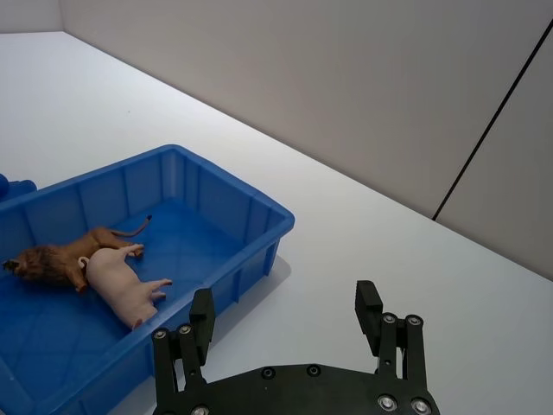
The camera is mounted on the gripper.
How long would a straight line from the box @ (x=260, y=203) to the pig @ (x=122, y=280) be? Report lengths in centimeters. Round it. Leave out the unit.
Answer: 14
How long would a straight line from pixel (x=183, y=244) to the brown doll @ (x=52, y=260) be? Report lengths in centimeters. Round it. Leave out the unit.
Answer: 12
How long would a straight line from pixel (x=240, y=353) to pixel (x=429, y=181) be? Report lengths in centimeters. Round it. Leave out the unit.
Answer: 35
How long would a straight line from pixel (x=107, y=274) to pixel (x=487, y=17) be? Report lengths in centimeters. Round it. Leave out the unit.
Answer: 46
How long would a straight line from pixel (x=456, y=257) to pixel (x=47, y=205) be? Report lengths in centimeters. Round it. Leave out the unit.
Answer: 45
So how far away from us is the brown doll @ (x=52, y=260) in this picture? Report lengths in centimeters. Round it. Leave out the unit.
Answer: 28
